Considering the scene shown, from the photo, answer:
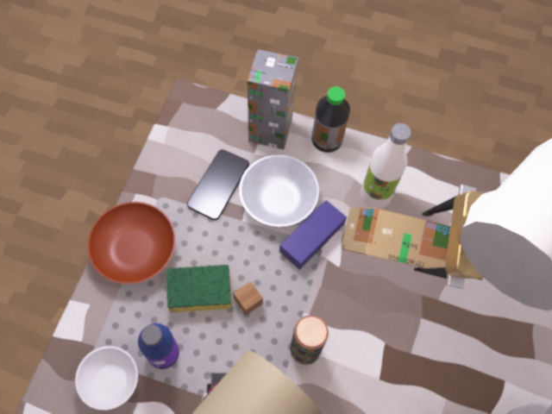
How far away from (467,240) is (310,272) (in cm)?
56.1

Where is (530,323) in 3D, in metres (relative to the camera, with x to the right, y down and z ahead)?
(0.443, 0.203, 1.128)

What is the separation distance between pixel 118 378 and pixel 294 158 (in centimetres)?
50.6

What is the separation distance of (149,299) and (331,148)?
452 millimetres

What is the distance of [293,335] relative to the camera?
988 mm

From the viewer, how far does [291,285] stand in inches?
44.96

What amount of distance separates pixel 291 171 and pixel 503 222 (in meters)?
0.686

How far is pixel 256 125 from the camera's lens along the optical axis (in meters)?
1.197

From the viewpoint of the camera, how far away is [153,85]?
2426mm

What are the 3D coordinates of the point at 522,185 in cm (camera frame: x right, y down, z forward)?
(22.1, -2.0, 58.3)

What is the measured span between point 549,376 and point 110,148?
1693 millimetres

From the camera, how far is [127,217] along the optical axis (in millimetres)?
1171

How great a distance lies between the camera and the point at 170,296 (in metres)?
1.090

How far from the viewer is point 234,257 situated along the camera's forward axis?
1160 mm

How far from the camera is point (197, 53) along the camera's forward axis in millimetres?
2495

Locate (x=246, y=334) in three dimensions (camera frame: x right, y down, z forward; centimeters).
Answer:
(-5.2, 22.1, 110.3)

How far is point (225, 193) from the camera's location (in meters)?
1.204

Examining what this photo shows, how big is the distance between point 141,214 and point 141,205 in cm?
1.8
